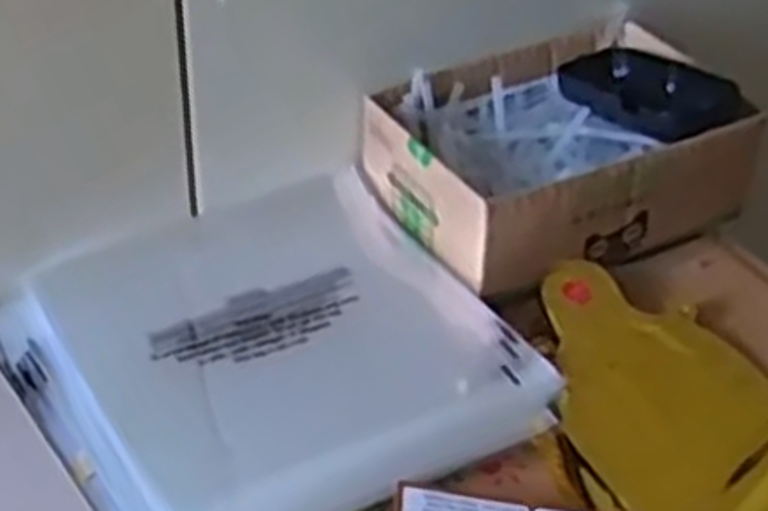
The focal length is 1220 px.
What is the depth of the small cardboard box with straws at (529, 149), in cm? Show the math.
Edges: (388, 213), (754, 108)
Physical span ≈ 21.5 cm
Apparent span = √((754 − 388)² + (213 − 108)²) = 381 px
Distance from the camera = focal length × physical span / apparent span = 1220 × 21.5 / 381 = 68.8 cm
